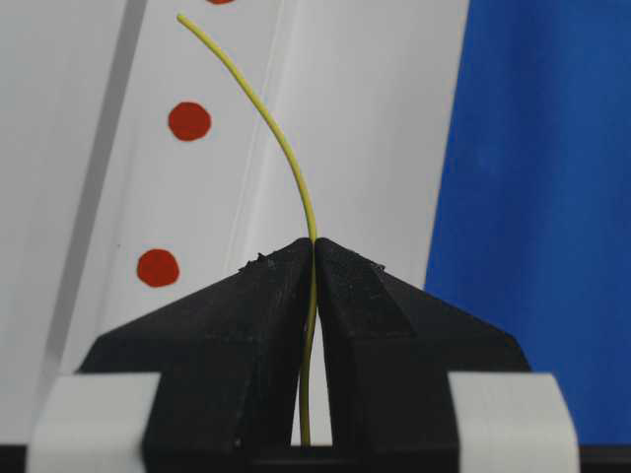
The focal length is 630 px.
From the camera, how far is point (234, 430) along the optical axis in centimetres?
6.3

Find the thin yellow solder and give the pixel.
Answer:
(290, 157)

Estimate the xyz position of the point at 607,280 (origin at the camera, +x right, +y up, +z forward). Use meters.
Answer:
(0.138, -0.022, 0.284)

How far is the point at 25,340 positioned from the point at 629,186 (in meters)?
0.274

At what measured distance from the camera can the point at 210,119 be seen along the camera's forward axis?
25.1cm

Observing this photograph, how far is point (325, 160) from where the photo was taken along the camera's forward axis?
276 mm

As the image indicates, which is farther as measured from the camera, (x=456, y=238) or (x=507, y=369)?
(x=456, y=238)

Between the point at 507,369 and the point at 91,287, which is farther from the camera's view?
the point at 91,287

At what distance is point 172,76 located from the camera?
9.93 inches

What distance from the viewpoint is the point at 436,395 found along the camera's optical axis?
6.8 centimetres

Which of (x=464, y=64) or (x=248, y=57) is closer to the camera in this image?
(x=248, y=57)

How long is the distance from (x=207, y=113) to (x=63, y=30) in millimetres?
77

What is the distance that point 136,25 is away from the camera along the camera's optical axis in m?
0.265

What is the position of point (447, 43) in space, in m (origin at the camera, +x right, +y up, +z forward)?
(0.066, 0.088, 0.290)

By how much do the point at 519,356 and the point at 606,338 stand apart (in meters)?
0.238

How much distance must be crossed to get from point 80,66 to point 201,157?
0.069 meters

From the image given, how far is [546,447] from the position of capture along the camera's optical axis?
6.2 cm

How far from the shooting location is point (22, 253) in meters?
0.258
